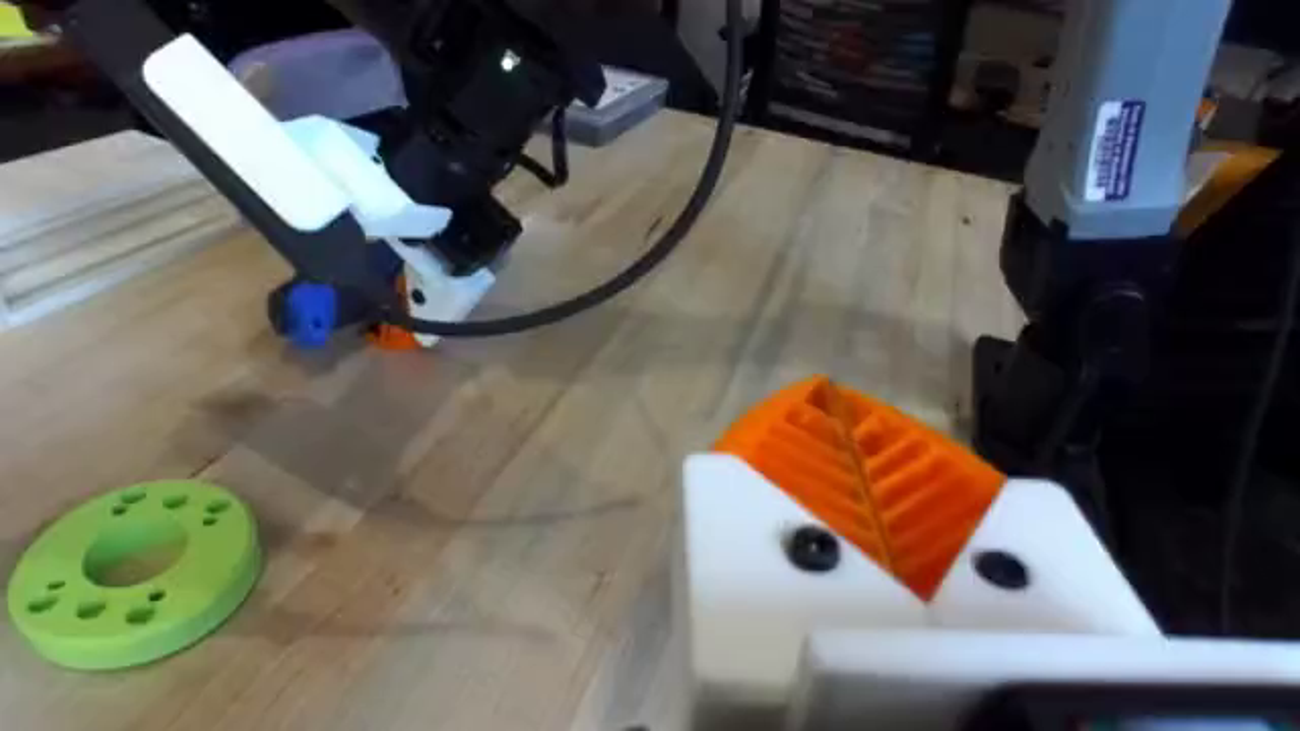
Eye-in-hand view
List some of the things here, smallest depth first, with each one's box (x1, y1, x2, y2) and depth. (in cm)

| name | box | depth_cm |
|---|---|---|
| green plastic ring | [8, 481, 260, 670] | 32.1 |
| gray plastic box | [567, 67, 668, 146] | 87.1 |

